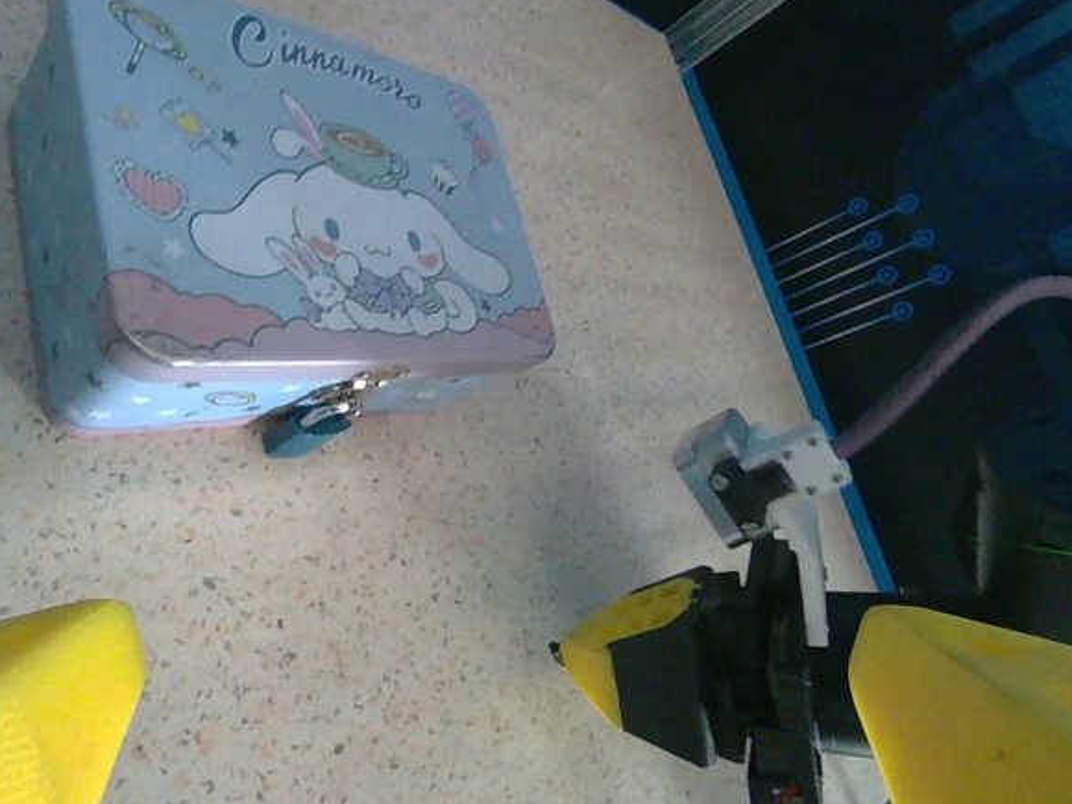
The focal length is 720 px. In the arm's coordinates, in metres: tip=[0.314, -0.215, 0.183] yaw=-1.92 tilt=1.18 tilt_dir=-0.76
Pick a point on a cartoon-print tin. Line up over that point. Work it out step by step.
Cartoon-print tin: pixel (268, 209)
Going straight down, the gripper lands at: (77, 720)
Error right in the image ≈ -0.007 m, after correcting for the viewing angle (in raw pixels, the point is right of the landing spot)
Error up in the image ≈ 0.135 m
Image right, in the arm's axes = (cos(yaw), sin(yaw)) = (cos(-1.92), sin(-1.92)) = (-0.342, -0.940)
Image up, in the arm's axes = (-sin(yaw), cos(yaw)) = (0.940, -0.342)
Move = error right * image right + error up * image up = -0.007 * (-0.342, -0.940) + 0.135 * (0.940, -0.342) = (0.129, -0.040) m
Target = tip + move = (0.314, -0.215) + (0.129, -0.040) = (0.443, -0.255) m
Length of the move = sqrt(0.129^2 + (-0.040)^2) = 0.135 m
Lined up before moving (within 0.02 m)? 0.135 >= 0.02, so no
